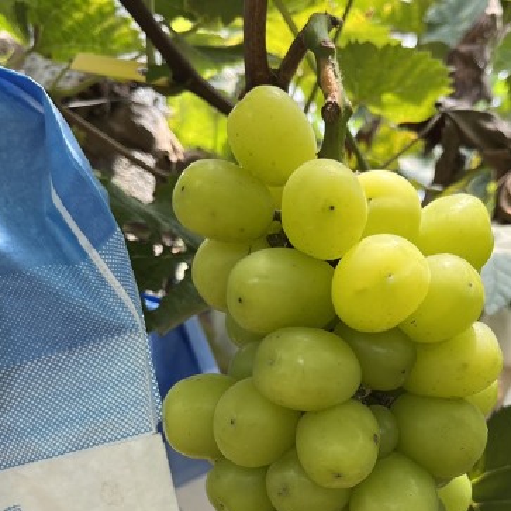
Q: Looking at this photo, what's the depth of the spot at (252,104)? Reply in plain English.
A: Depth: 302 mm.
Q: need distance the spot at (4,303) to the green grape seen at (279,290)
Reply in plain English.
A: I'd say 73 mm.
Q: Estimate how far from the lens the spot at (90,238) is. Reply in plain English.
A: I'd say 310 mm.
